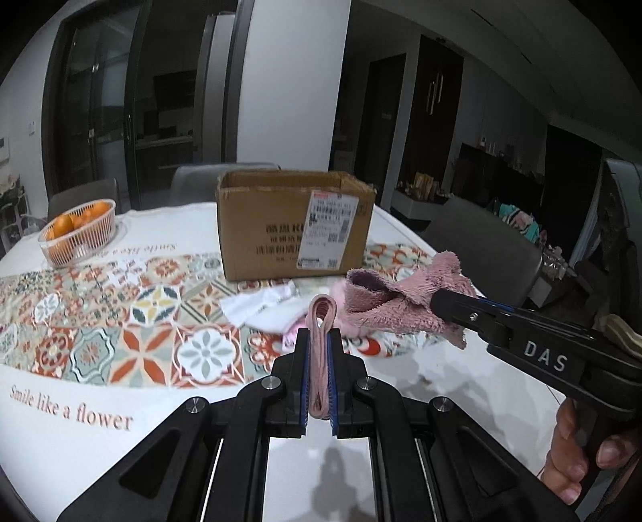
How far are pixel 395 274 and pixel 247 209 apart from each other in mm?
293

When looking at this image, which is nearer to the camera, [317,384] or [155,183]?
[317,384]

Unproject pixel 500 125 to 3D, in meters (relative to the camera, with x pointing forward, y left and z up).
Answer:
(2.279, -2.570, 2.074)

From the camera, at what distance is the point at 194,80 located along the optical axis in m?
2.26

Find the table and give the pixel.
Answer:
[80,434]

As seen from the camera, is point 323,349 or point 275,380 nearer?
point 275,380

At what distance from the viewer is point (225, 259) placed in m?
0.35

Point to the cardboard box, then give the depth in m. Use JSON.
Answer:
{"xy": [295, 225], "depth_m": 0.349}

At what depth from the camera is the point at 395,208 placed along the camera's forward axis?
8.428 feet

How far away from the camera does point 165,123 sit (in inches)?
100.85

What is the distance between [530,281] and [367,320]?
45.7 centimetres

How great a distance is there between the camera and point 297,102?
120.5 centimetres

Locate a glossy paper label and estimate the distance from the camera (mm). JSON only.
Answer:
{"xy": [333, 229], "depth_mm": 368}

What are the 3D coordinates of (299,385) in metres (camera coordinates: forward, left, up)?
(0.080, 0.007, -0.039)

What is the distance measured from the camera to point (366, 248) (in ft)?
1.73

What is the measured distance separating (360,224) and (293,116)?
4.067 feet

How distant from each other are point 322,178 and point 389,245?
0.719 ft

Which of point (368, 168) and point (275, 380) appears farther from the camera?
point (368, 168)

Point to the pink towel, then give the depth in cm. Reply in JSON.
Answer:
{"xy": [401, 299], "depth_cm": 15.8}

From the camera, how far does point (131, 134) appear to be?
1042 millimetres

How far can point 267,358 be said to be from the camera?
0.28 m
